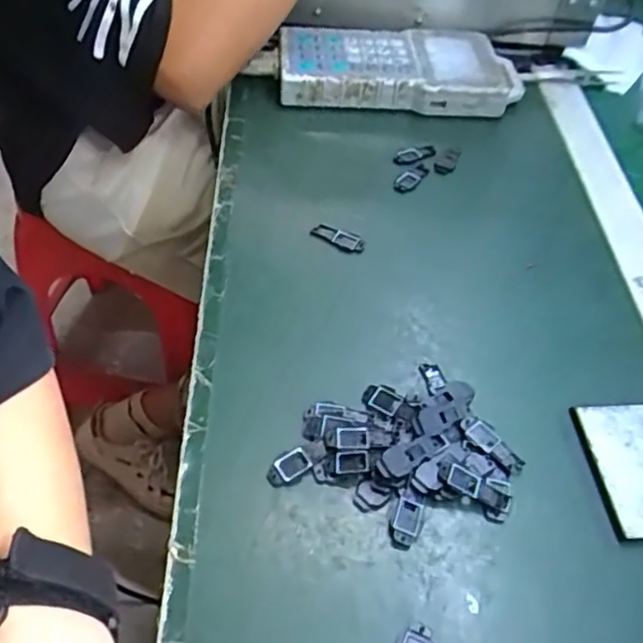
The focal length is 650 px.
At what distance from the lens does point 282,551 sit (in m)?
0.327

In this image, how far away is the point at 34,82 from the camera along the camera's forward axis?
0.607m

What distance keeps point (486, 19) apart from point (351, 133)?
257 millimetres

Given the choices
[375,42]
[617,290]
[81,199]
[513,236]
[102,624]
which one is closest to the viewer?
[102,624]

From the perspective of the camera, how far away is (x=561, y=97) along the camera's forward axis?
654mm

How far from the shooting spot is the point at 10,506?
27.5cm

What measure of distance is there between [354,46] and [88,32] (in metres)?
0.230

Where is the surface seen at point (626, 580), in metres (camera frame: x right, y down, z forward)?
(0.156, 0.133, 0.334)

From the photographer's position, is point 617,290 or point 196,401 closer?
point 196,401

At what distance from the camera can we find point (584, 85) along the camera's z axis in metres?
0.642

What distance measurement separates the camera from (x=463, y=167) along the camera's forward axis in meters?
0.534

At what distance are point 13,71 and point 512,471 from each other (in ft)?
1.904

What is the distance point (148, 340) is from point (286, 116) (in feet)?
2.389

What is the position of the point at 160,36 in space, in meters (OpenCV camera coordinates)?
(-0.129, -0.228, 0.523)

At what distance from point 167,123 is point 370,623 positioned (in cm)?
65.1

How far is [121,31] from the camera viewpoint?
0.514 metres

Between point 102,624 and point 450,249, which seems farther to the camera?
point 450,249

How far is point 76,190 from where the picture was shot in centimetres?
74.9

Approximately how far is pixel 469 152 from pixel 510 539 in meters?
0.325

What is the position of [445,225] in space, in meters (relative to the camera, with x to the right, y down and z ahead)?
(0.097, -0.075, 0.512)

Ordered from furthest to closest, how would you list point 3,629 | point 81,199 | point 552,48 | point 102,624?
point 81,199 → point 552,48 → point 102,624 → point 3,629

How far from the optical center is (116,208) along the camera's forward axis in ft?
2.441
